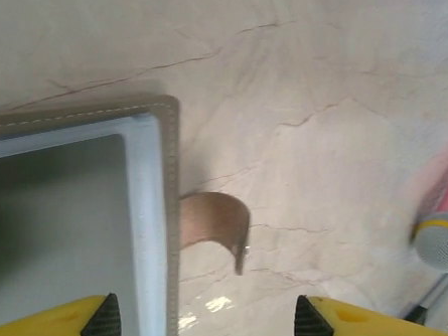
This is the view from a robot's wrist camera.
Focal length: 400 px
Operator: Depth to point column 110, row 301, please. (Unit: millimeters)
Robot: 84 mm
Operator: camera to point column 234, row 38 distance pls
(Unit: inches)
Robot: 6.0 in
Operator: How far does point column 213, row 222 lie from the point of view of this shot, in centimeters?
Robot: 15.9 cm
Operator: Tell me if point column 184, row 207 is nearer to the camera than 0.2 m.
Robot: yep
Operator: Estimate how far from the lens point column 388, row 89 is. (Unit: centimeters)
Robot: 26.9 cm
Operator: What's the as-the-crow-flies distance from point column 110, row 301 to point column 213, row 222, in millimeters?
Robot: 78 mm
